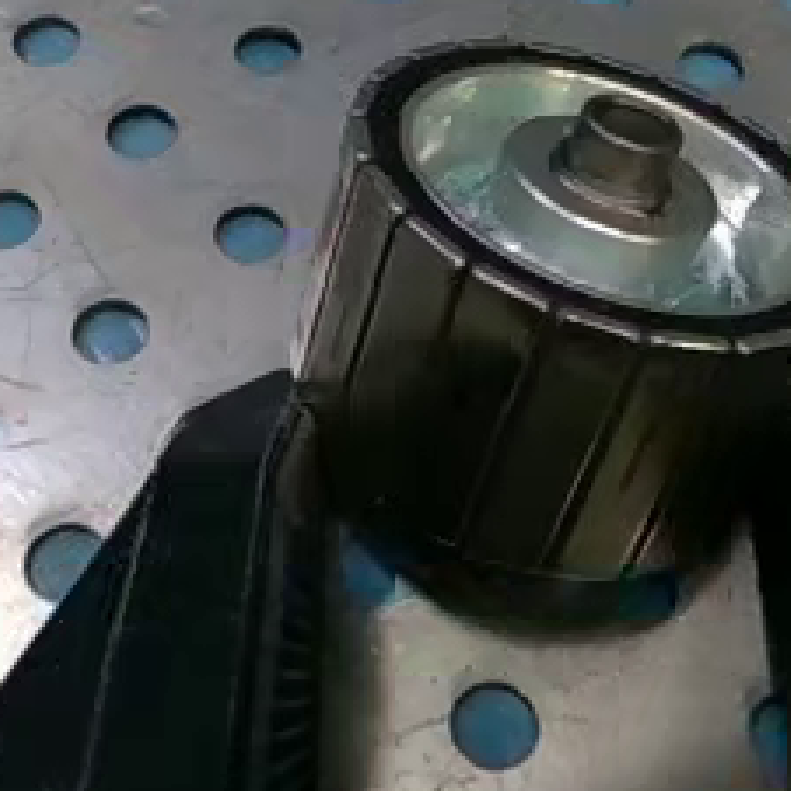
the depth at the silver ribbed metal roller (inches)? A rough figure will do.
About 3 inches

